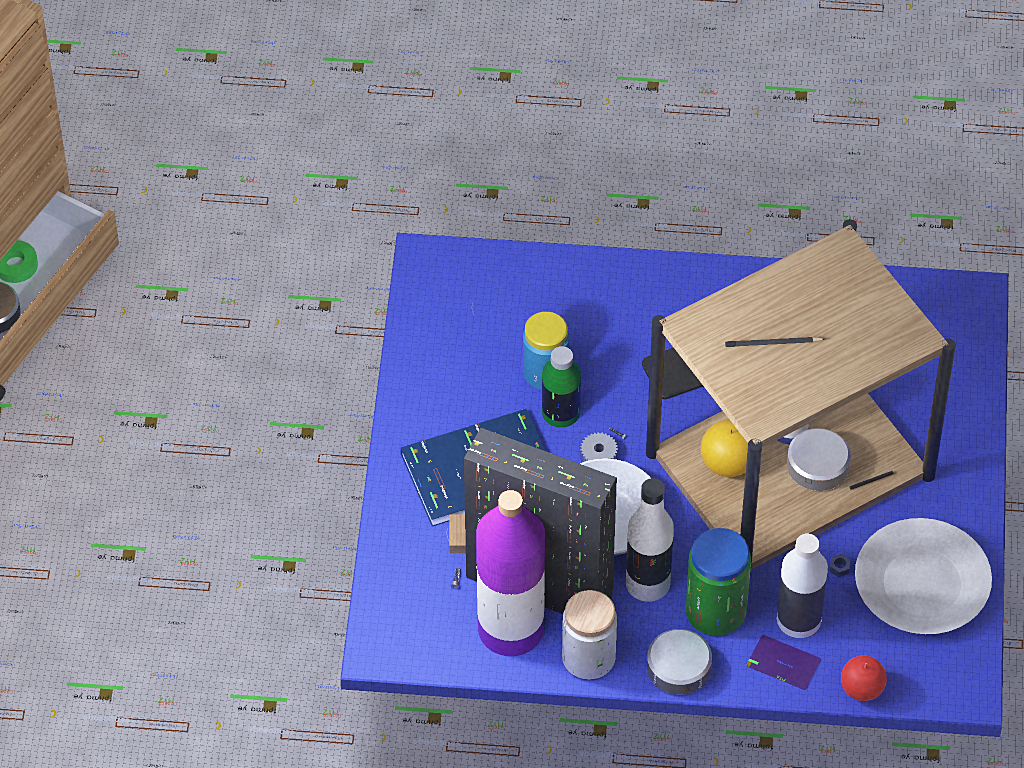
Question: In this photo, does the block @ (457,533) lie less than 3.4m from the point the shot was taken from?
Answer: no

Question: Which is farther out, the surface at (1019,550) or the jar @ (589,634)?
Answer: the surface at (1019,550)

Question: Find the distance between the block @ (457,533) and the jar @ (589,634).
Answer: 0.29m

Question: Along the viewing direction, how far away is the can @ (679,661)?
Answer: 5.11m

Question: How far is the can @ (679,661) away from the surface at (699,433)?
Answer: 0.38m

